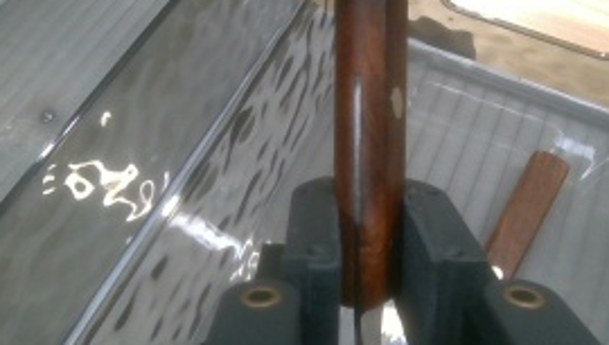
**How much is the distance from point (62,303) to point (605,12) (millimetres)?**
238 millimeters

**How far into the scene is point (181,68), counting from the camera (millimetres)?**
194 millimeters

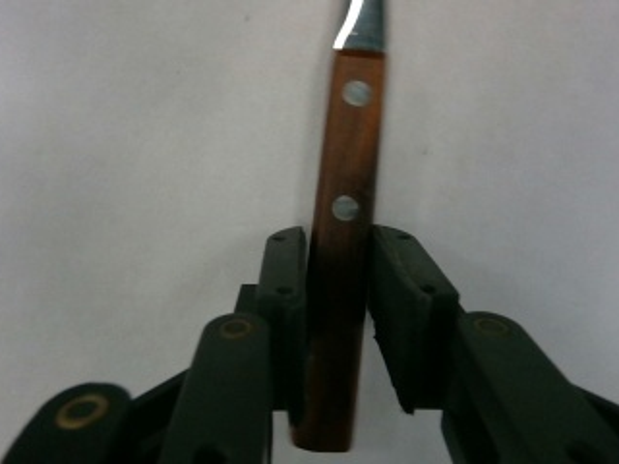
**How much is the distance from point (484,176) to point (269,51) (millimetres)?**
63 millimeters

**How far into the scene is point (175,138), counting from the camera (millimetres)?**
106 millimeters

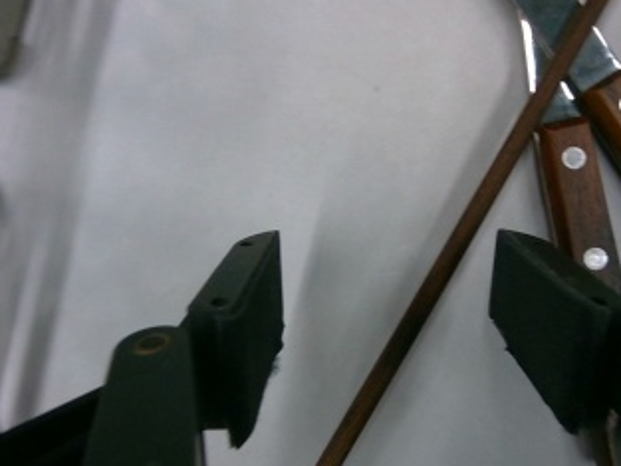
**How much is the distance from point (427,28) to point (356,375) (millimetres)?**
101 millimeters

**How far into the scene is point (356,375), counting from the camera (millimetres)?**
125 millimeters

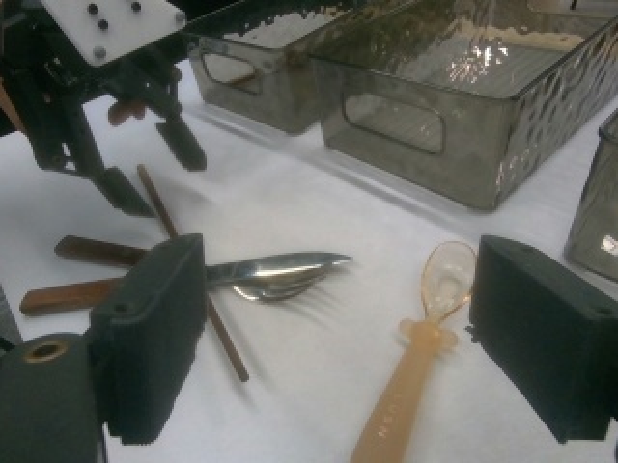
**How much is the distance from point (37,103) to point (335,45) (millimetres)?**
201 millimeters

**How far into the scene is point (304,402), counting from the camera (millimetres)?**
193 millimeters

